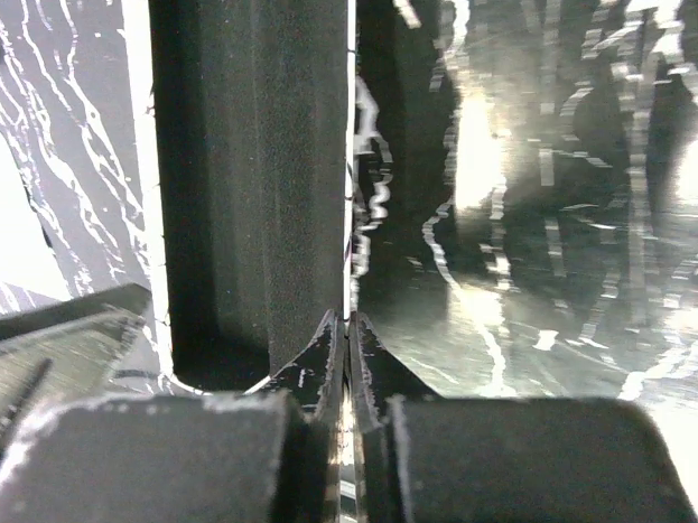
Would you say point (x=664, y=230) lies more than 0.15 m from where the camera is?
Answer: Nope
